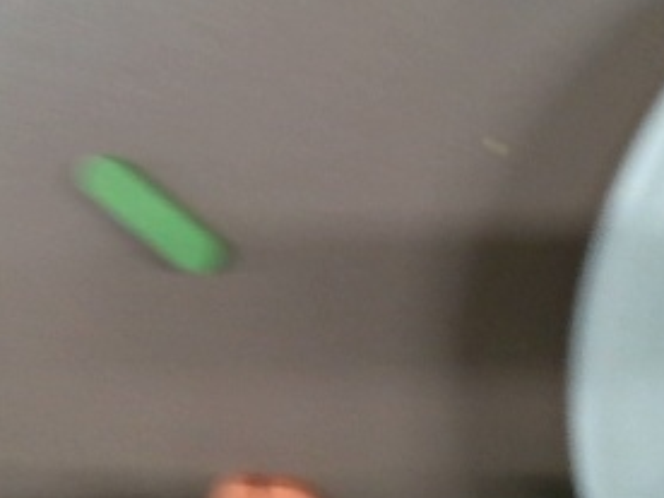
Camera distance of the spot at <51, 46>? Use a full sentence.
The z-distance from the camera to the spot at <51, 46> is 0.191 m.
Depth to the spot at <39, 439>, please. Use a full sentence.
Relative to the camera, the spot at <39, 439> sits at a depth of 0.202 m.
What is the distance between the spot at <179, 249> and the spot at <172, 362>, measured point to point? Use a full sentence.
In the real scene, the spot at <179, 249> and the spot at <172, 362> are separated by 0.026 m, point to point.
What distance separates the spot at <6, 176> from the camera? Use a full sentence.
From the lens, the spot at <6, 176> is about 0.194 m away.
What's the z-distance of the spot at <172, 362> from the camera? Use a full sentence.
In this image, the depth of the spot at <172, 362> is roughly 0.202 m.
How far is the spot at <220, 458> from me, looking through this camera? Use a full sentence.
Along the camera's viewing axis, the spot at <220, 458> is 0.205 m out.
